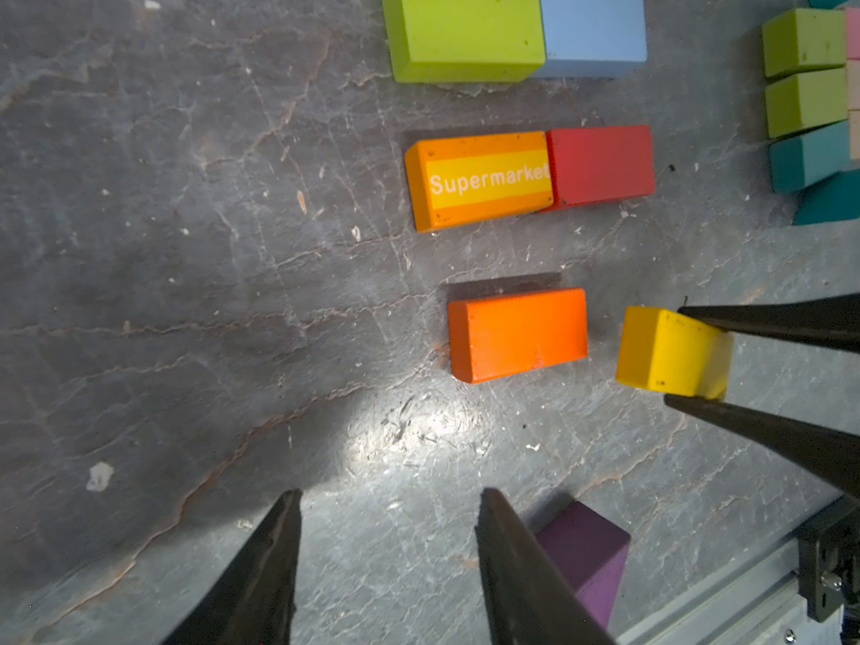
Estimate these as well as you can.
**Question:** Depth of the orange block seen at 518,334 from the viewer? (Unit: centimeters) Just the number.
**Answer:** 14.4

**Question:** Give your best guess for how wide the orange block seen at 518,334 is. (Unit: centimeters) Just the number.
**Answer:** 3.0

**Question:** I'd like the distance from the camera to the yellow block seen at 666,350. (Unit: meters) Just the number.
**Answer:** 0.139

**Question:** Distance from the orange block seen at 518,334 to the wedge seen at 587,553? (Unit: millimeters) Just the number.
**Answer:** 97

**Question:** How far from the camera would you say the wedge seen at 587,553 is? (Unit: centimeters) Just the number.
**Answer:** 15.7

